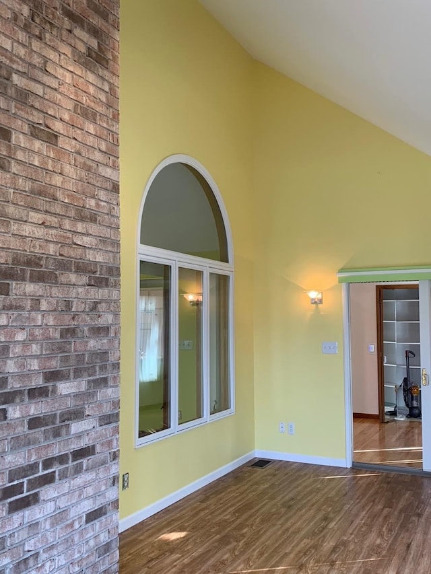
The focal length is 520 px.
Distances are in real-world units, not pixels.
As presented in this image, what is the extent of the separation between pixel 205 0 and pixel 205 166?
1.55 meters

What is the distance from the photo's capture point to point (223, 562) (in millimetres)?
3391

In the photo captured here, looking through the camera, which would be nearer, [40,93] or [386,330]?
[40,93]

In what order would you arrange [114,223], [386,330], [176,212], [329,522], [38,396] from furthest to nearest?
[386,330]
[176,212]
[329,522]
[114,223]
[38,396]

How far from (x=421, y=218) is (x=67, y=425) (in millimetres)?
4304

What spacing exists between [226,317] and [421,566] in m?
3.01

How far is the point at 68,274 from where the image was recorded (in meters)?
2.46

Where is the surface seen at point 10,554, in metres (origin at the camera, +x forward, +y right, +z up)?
(2.10, -0.83, -1.08)

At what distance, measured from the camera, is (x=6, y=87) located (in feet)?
7.13

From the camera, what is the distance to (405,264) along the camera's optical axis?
542 centimetres

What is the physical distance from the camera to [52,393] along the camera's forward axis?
7.68 feet

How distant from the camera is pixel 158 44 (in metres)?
4.46

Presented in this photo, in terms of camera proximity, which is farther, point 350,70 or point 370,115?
point 370,115

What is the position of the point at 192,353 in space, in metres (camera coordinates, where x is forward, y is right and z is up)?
(5.00, -0.22, -0.64)

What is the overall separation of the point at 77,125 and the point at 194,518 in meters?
3.12

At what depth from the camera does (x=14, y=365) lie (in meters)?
2.16

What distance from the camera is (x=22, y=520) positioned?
2.16 meters

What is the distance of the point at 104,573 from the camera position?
256 cm

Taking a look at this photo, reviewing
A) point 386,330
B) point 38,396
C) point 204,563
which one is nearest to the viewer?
point 38,396

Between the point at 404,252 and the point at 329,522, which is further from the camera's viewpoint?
the point at 404,252

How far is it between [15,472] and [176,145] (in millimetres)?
3353

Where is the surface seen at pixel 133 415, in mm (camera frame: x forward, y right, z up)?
(3992, -628, -988)

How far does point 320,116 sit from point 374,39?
8.48ft
